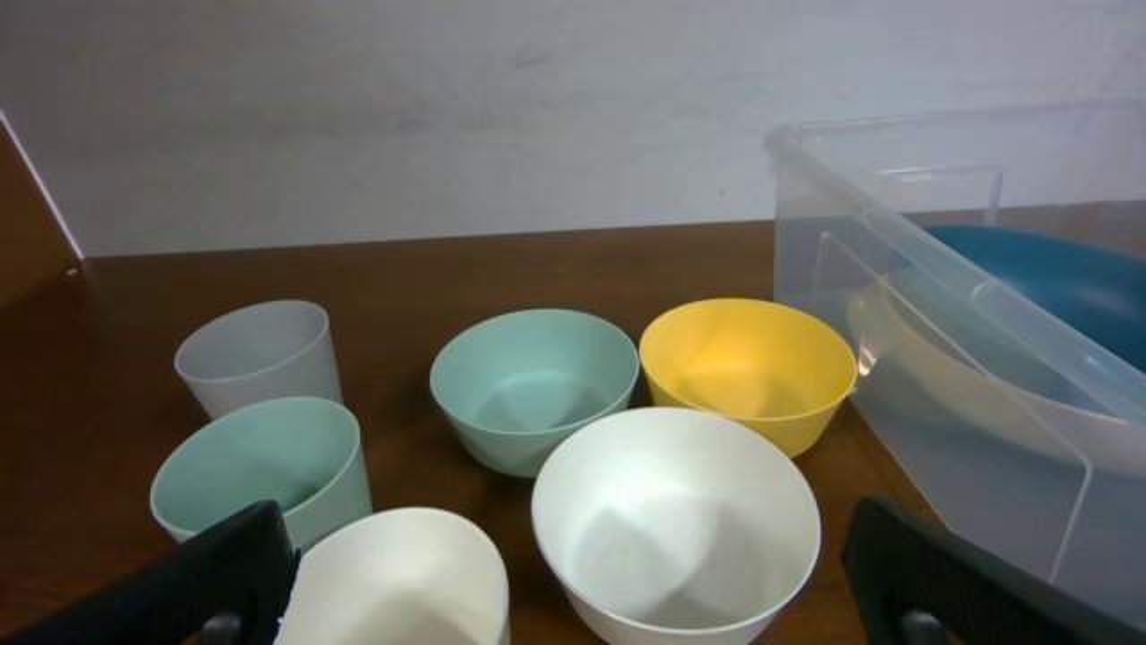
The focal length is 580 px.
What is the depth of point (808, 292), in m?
0.40
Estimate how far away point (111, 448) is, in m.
0.37
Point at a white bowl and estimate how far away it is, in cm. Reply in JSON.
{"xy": [677, 516], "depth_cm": 28.3}
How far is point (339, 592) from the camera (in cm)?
22.9
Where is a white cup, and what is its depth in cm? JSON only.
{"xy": [276, 334], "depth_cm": 34.0}
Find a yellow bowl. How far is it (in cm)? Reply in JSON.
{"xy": [745, 361], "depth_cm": 39.0}
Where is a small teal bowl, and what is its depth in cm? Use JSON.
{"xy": [534, 373], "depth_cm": 39.3}
